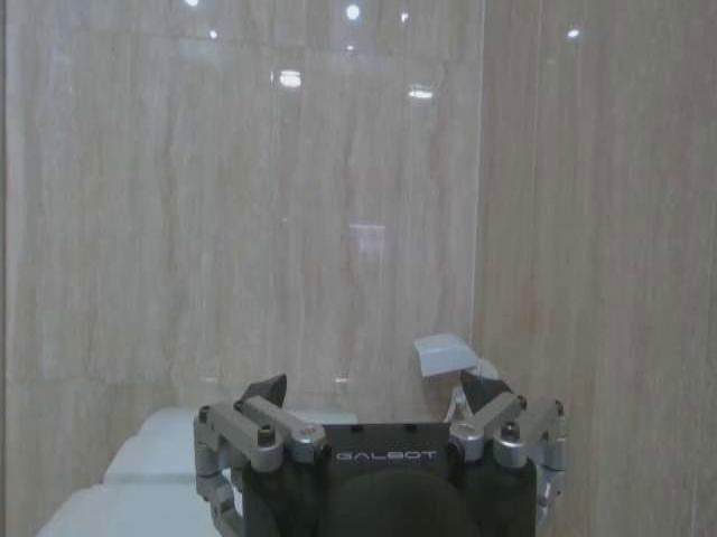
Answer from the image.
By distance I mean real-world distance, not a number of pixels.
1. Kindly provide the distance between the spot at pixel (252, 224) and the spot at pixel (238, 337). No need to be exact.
19 centimeters
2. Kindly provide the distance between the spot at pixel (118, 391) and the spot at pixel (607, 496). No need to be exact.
90 centimeters
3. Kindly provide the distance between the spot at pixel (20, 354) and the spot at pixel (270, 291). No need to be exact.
55 centimeters
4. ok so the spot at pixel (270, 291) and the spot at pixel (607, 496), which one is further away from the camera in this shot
the spot at pixel (270, 291)
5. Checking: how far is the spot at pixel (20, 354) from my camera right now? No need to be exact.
79 centimeters
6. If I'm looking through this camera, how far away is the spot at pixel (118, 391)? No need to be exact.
79 centimeters
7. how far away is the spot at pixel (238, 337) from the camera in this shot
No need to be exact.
81 centimeters
